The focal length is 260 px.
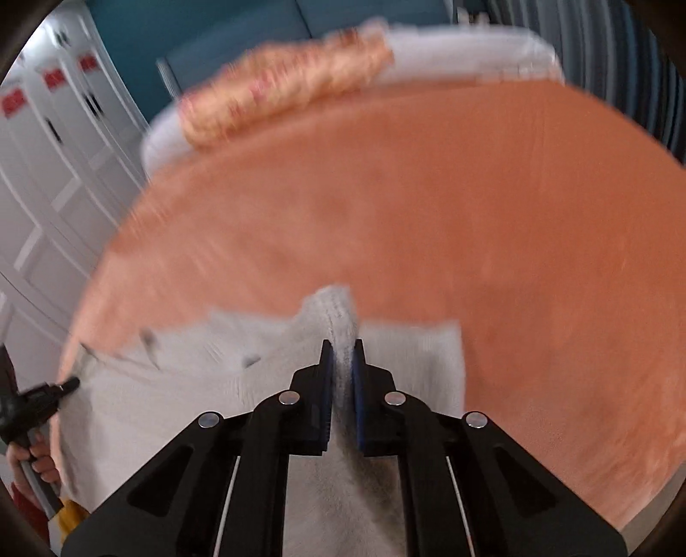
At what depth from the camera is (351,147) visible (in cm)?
42.4

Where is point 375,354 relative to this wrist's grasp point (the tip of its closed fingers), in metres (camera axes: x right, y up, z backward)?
(0.022, -0.014, -0.050)

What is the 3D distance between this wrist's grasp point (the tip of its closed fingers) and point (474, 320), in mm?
121

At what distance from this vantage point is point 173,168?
824 mm

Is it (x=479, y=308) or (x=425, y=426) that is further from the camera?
(x=479, y=308)

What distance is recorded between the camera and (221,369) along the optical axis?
0.776ft

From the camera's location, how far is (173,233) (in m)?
0.456

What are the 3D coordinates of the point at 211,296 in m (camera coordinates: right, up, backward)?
(-0.163, -0.018, -0.303)

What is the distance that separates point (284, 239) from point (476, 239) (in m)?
0.221

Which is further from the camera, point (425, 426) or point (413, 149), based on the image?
point (413, 149)

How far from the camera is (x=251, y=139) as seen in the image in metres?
0.661

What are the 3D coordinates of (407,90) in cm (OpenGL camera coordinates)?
(18.1, 53.4, -58.4)

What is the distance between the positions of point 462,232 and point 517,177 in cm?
14.0

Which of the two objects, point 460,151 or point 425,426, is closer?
point 425,426

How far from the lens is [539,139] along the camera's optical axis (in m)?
0.311

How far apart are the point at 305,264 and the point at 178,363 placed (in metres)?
0.192

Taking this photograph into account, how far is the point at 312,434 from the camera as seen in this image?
0.068 meters

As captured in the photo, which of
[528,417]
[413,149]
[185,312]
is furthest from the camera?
[413,149]

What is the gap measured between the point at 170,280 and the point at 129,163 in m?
1.646

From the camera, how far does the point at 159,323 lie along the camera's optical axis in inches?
12.13

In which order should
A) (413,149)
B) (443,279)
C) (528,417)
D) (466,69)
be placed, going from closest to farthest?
(528,417) < (443,279) < (413,149) < (466,69)

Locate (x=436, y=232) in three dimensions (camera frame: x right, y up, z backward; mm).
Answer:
(95, 50, -255)

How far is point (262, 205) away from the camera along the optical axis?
0.391 m

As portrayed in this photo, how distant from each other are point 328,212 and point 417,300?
169 mm

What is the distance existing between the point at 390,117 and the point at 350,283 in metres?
0.424

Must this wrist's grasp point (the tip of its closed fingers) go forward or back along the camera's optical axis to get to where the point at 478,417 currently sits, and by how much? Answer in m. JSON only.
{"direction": "back", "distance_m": 0.064}

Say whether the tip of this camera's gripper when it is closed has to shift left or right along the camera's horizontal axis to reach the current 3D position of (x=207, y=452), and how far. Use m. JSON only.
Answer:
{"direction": "left", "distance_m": 0.036}
